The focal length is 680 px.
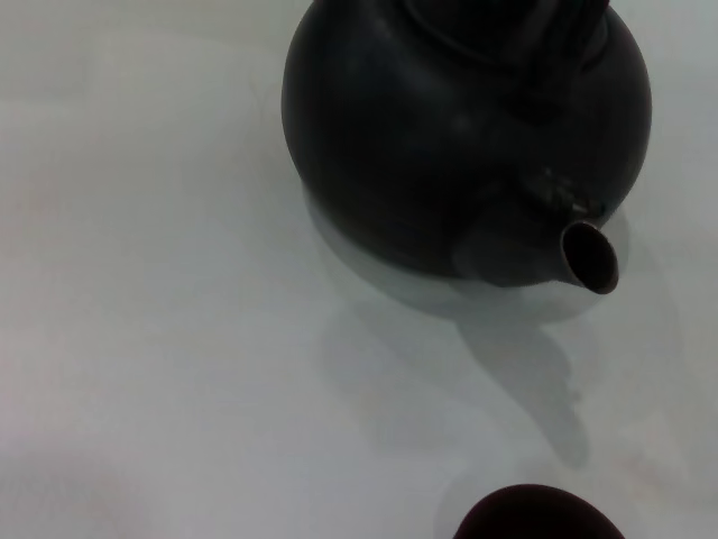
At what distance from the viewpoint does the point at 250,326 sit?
0.740 ft

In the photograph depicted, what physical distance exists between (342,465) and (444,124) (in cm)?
10.4

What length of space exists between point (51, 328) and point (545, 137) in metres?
0.16

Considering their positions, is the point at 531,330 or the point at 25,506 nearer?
the point at 25,506

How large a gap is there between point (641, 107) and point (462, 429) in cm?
11.4

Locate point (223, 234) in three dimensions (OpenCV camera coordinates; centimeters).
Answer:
(-5.2, -1.3, 24.6)

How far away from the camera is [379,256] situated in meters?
0.24

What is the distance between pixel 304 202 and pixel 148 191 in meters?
0.06

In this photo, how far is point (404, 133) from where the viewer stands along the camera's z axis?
0.19 m

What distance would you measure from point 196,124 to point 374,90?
10.7cm

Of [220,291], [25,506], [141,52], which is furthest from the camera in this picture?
[141,52]

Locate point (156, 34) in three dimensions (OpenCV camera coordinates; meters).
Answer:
(-0.094, -0.106, 0.306)

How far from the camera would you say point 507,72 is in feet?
0.61

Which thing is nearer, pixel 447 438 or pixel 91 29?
pixel 447 438

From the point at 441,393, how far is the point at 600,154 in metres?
0.09

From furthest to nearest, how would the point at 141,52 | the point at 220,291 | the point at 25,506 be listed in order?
the point at 141,52 → the point at 220,291 → the point at 25,506

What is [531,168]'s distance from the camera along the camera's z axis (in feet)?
0.61

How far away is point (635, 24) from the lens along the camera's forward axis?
15.11 inches

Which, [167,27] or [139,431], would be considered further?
[167,27]

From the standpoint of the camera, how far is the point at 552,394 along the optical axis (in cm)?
23.1

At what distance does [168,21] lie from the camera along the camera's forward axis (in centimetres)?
31.2

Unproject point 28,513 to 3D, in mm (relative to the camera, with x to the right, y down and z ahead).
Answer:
(-89, 64, 181)

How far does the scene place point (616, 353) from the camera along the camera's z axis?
0.25 meters
